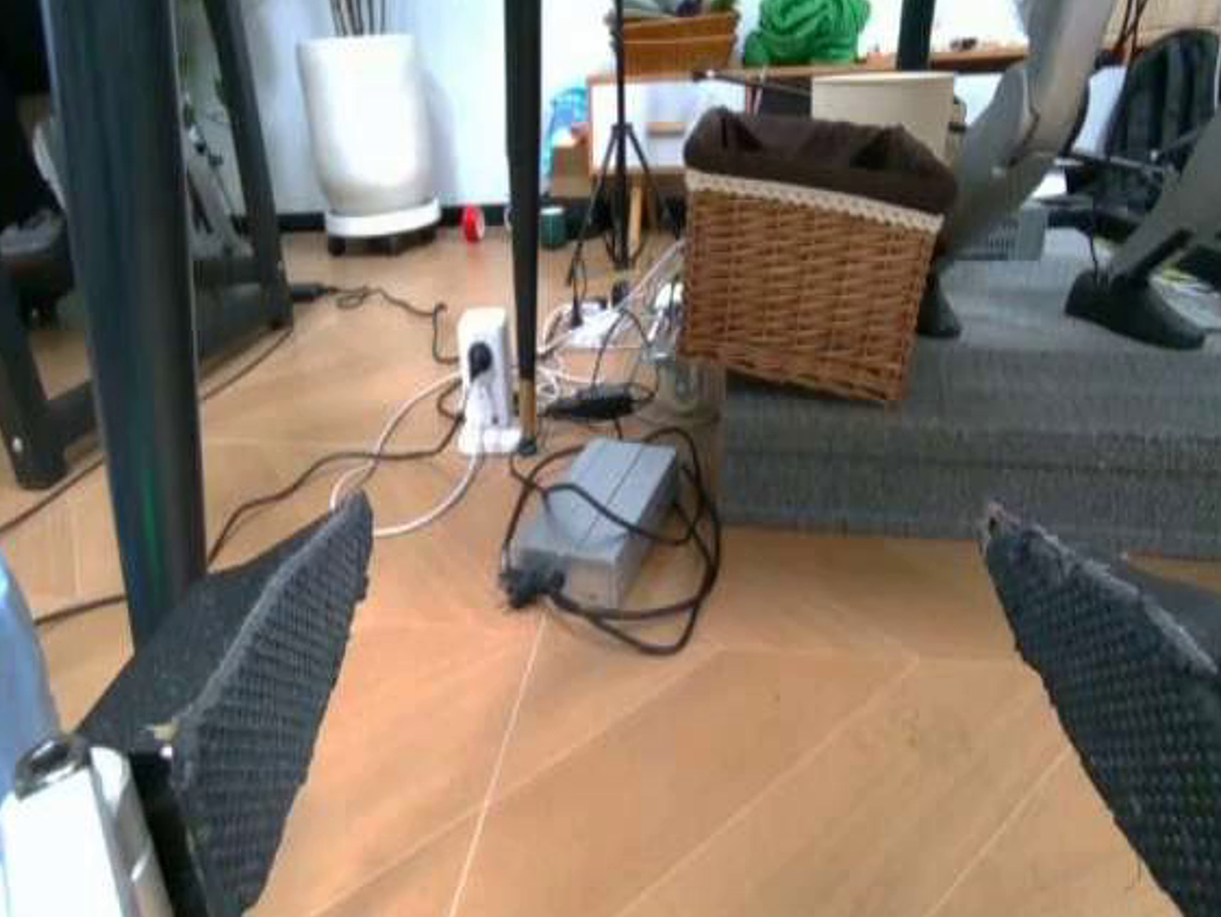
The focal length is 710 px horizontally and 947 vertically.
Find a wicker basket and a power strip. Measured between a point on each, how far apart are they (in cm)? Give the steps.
Wicker basket: at (807, 277), depth ≈ 85.9 cm
Power strip: at (574, 542), depth ≈ 81.8 cm
Offset in the image plane ≈ 37.1 cm
Depth offset = 85.9 - 81.8 = 4.1 cm
Distance = √(offset in the image plane² + depth offset²) = √(37.1² + 4.1²) = 37.3 cm
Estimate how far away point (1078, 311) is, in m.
1.119
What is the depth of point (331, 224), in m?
2.266
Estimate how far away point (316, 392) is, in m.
1.379
